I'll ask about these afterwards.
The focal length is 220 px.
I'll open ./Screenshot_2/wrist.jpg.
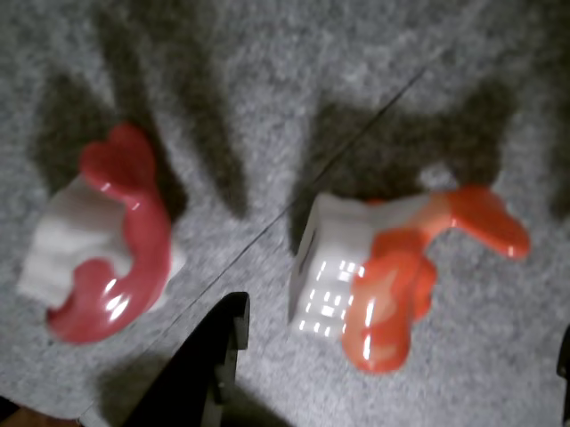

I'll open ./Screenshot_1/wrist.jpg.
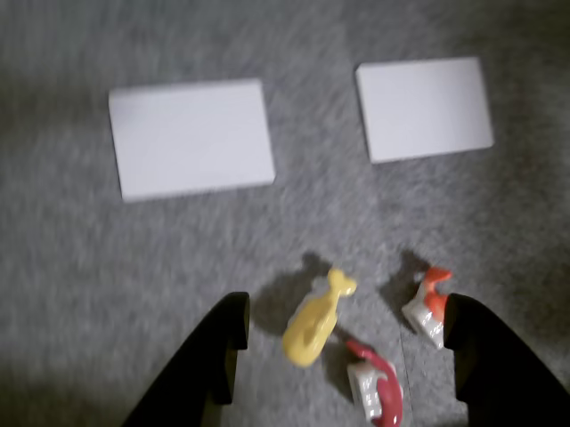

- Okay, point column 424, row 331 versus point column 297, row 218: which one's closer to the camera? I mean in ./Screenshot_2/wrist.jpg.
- Point column 297, row 218
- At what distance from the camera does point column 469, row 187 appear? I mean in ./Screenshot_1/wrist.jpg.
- 28.6 centimetres
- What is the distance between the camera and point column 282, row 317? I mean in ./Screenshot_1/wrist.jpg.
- 26.7 centimetres
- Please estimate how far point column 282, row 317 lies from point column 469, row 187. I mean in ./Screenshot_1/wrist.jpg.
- 29.3 centimetres
